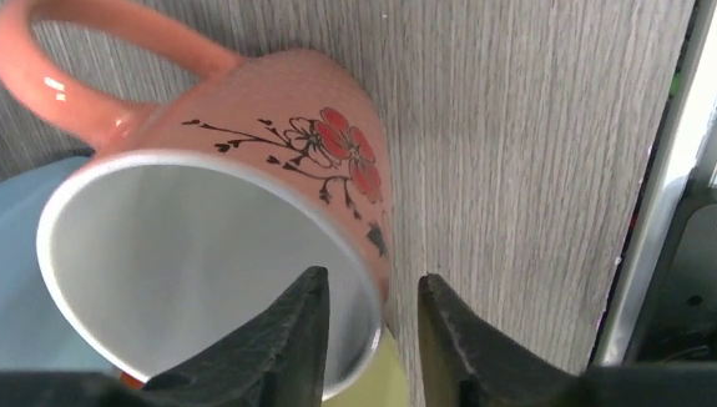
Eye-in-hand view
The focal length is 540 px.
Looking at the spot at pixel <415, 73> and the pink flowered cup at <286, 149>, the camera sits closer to the pink flowered cup at <286, 149>.
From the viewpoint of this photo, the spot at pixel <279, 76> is 6.0 inches away.
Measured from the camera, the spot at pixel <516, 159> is 8.1 inches away.
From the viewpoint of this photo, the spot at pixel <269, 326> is 3.9 inches away.
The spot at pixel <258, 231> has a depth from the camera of 7.1 inches.
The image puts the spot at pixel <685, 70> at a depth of 7.2 inches.
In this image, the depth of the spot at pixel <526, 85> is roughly 7.5 inches.
